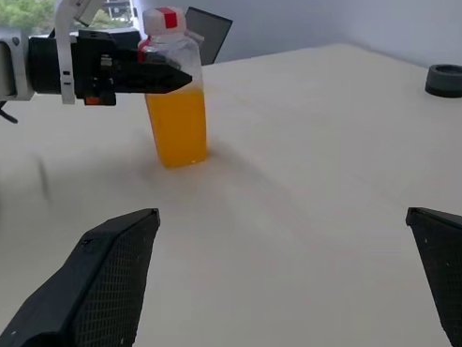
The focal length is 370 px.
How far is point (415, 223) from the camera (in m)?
0.099
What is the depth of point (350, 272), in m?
0.273
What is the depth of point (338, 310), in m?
0.245
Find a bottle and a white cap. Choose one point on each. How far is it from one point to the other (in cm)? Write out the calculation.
Bottle: pixel (177, 112), depth ≈ 38.2 cm
White cap: pixel (167, 20), depth ≈ 34.4 cm
Difference in the image plane ≈ 7.9 cm
Depth difference = 38.2 - 34.4 = 3.8 cm
Straight-line distance = sqrt(difference in the image plane^2 + depth difference^2) = sqrt(7.9^2 + 3.8^2) = 8.8 cm
